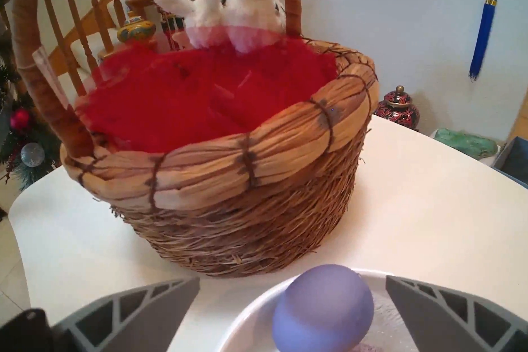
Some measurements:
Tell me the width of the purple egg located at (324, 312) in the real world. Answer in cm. Close to 5.1 cm.
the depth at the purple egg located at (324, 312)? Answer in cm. About 11.3 cm.
